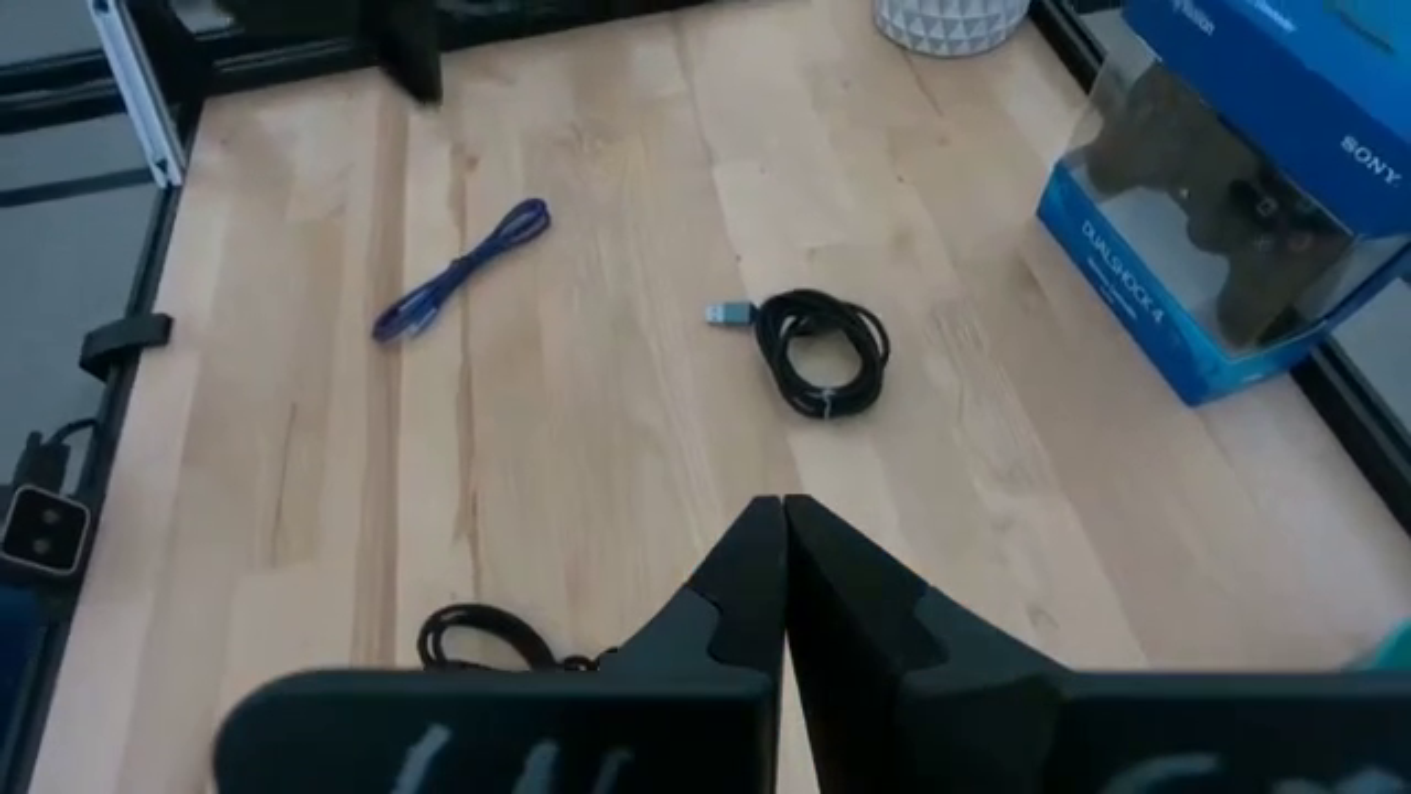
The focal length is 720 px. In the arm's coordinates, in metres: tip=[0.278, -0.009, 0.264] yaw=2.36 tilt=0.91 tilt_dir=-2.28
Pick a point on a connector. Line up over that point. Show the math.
Connector: at (733, 312)
Spot straight below the gripper: (782, 735)
Offset right in the picture ≈ -0.020 m
Offset up in the picture ≈ 0.250 m
Picture right, in the arm's axes = (cos(yaw), sin(yaw)) = (cos(2.36), sin(2.36)) = (-0.710, 0.704)
Picture up, in the arm's axes = (-sin(yaw), cos(yaw)) = (-0.704, -0.710)
Move = offset right * picture right + offset up * picture up = -0.020 * (-0.710, 0.704) + 0.250 * (-0.704, -0.710) = (-0.162, -0.192) m
Goal = tip + move = (0.278, -0.009) + (-0.162, -0.192) = (0.116, -0.201) m
Length of the move = sqrt((-0.162)^2 + (-0.192)^2) = 0.251 m
Already lined up (within 0.02 m)? 0.251 >= 0.02, so no
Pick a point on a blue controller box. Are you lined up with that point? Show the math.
Blue controller box: at (1226, 199)
Spot straight below the gripper: (782, 735)
Offset right in the picture ≈ 0.233 m
Offset up in the picture ≈ 0.230 m
Picture right, in the arm's axes = (cos(yaw), sin(yaw)) = (cos(2.36), sin(2.36)) = (-0.710, 0.704)
Picture up, in the arm's axes = (-sin(yaw), cos(yaw)) = (-0.704, -0.710)
Move = offset right * picture right + offset up * picture up = 0.233 * (-0.710, 0.704) + 0.230 * (-0.704, -0.710) = (-0.327, 0.001) m
Goal = tip + move = (0.278, -0.009) + (-0.327, 0.001) = (-0.049, -0.008) m
Length of the move = sqrt((-0.327)^2 + 0.001^2) = 0.327 m
Lined up (within 0.02 m)? 0.327 >= 0.02, so no
